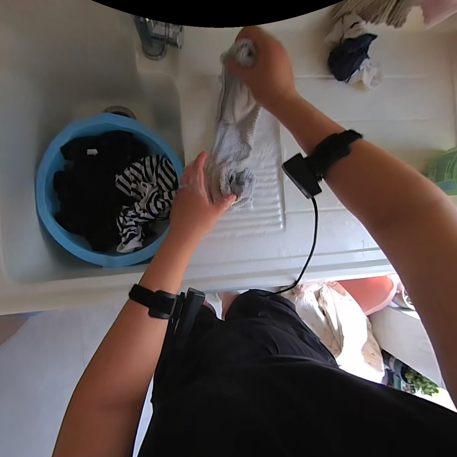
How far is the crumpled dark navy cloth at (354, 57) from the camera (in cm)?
45.0
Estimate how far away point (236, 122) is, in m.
0.376
